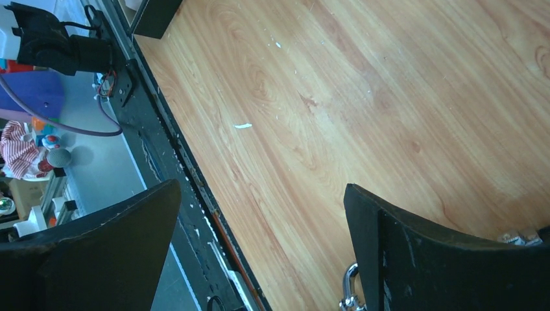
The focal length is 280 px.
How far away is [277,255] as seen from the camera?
343mm

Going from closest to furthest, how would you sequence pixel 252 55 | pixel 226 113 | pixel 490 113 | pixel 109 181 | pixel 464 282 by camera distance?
pixel 464 282
pixel 490 113
pixel 252 55
pixel 226 113
pixel 109 181

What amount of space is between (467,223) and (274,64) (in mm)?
237

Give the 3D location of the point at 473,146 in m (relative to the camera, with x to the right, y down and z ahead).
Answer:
(0.153, -0.005, 0.209)

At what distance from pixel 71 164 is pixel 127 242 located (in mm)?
841

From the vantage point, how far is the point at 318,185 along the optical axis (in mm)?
296

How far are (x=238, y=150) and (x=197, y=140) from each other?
0.278 feet

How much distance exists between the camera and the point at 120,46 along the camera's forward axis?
1.713 ft

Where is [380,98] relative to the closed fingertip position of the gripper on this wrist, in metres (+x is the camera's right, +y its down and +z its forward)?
(0.102, -0.068, 0.097)

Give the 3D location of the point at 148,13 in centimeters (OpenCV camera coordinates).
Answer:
(-17.4, -19.8, 39.0)

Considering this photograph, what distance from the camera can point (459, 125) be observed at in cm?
21.2

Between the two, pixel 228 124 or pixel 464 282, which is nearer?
pixel 464 282

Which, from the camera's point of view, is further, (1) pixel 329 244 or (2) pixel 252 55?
(2) pixel 252 55

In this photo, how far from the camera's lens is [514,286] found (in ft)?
0.16

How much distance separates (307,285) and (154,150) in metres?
0.34

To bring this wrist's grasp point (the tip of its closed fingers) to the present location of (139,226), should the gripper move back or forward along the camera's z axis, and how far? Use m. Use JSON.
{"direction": "back", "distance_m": 0.045}

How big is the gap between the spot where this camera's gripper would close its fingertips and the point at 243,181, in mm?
217

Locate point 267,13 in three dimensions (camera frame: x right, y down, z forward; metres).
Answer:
(-0.005, -0.157, 0.310)

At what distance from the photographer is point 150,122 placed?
488 millimetres

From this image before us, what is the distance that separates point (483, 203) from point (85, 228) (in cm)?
25.1

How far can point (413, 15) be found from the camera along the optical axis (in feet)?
0.73

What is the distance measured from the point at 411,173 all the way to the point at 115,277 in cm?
22.8

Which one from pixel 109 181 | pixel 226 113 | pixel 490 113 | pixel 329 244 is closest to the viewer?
pixel 490 113

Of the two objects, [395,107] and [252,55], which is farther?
[252,55]

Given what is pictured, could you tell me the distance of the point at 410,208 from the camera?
24.1cm

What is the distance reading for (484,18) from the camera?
0.20 m

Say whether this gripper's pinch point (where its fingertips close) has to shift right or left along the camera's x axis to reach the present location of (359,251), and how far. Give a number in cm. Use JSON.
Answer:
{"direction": "right", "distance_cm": 4.5}
